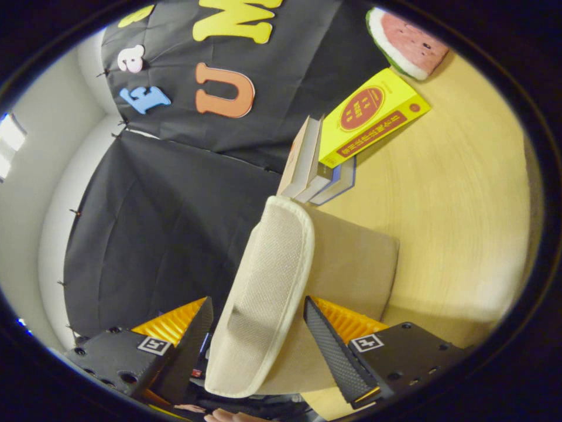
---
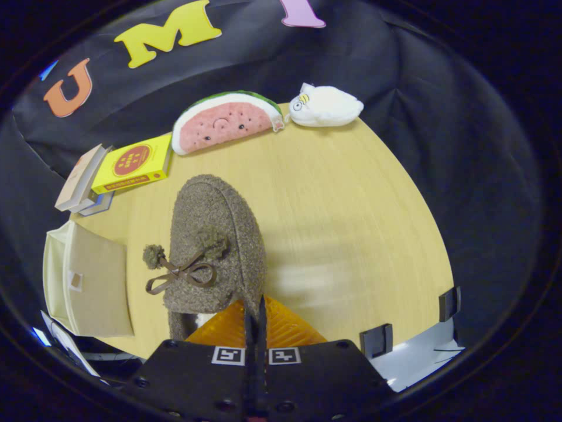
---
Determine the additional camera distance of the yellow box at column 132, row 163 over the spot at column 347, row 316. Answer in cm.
~16.4cm
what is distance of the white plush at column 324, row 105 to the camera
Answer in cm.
~38.1cm
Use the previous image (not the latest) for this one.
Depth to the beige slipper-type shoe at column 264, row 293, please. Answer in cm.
~12.0cm
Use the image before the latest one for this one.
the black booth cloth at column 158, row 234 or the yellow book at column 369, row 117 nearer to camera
the yellow book
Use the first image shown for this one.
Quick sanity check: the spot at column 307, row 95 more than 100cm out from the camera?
no
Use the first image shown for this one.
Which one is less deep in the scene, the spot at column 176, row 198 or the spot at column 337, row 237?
the spot at column 337, row 237
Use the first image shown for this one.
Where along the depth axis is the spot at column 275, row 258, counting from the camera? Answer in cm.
~12.8cm
